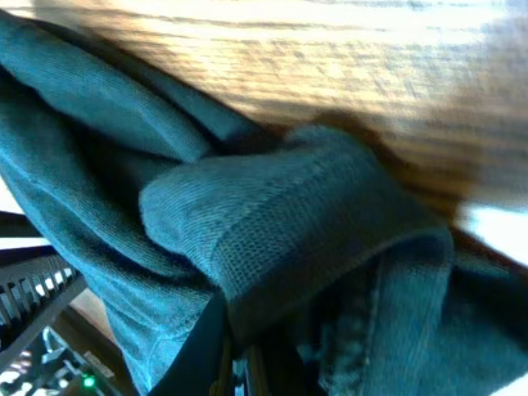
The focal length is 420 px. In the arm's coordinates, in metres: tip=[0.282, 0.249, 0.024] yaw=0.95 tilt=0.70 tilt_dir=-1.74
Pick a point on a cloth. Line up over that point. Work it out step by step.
Cloth: pixel (192, 205)
Spot straight below the gripper: (312, 226)
Gap right in the image ≈ -0.017 m
Gap up in the image ≈ 0.020 m
Image right, in the arm's axes = (cos(yaw), sin(yaw)) = (cos(0.95), sin(0.95)) = (0.582, 0.813)
Image up, in the arm's axes = (-sin(yaw), cos(yaw)) = (-0.813, 0.582)
Move = gap right × image right + gap up × image up = -0.017 × (0.582, 0.813) + 0.020 × (-0.813, 0.582) = (-0.026, -0.002) m
Target = tip + move = (0.282, 0.249) + (-0.026, -0.002) = (0.256, 0.247) m
Distance to move = √((-0.026)² + (-0.002)²) = 0.026 m
Lined up already (within 0.02 m)? 0.026 ≥ 0.02, so no
